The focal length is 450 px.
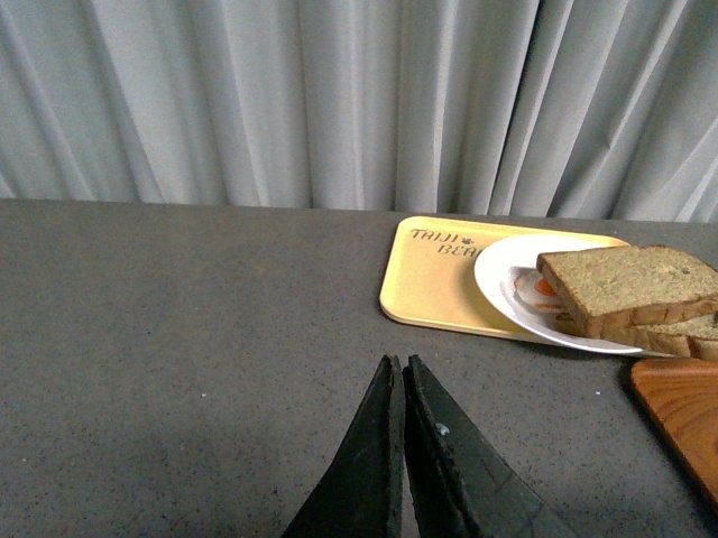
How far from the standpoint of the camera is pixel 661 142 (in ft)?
1.968

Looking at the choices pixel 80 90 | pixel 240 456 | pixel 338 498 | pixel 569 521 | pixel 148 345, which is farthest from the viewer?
pixel 80 90

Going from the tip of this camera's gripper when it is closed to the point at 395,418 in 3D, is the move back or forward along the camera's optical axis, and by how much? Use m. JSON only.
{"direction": "back", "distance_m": 0.025}

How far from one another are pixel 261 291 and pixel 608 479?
1.228 ft

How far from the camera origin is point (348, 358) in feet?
1.391

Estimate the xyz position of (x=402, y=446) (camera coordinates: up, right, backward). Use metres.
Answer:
(-0.028, 0.007, -0.073)

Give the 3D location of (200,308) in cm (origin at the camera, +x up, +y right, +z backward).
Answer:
(-3.6, -17.4, -49.0)

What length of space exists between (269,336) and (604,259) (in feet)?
1.147

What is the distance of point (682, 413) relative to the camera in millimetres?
366

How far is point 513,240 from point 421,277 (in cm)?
12.8

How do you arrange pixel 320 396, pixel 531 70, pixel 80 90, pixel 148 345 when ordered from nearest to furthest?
pixel 320 396 < pixel 148 345 < pixel 531 70 < pixel 80 90

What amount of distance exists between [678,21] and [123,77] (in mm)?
680

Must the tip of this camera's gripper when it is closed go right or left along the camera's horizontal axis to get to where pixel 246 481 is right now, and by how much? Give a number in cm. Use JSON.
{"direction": "left", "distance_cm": 8.9}

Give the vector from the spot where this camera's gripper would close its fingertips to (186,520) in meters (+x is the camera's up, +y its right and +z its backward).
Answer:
(-0.142, -0.123, -0.194)

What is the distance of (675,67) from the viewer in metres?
0.555

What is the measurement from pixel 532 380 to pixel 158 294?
0.409 meters

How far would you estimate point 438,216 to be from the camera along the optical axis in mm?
681

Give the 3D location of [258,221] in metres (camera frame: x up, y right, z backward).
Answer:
(0.081, -0.150, -0.672)

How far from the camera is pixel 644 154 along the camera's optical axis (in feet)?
2.044

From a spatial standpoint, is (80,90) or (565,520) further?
(80,90)

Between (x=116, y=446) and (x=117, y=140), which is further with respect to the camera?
(x=117, y=140)

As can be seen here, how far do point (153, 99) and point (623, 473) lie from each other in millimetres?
675

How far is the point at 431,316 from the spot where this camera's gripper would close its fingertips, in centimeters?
37.7

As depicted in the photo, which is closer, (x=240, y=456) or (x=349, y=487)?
(x=349, y=487)

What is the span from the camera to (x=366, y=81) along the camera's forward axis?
59.9cm

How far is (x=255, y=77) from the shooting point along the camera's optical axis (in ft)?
1.938

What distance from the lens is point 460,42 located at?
54.9 cm
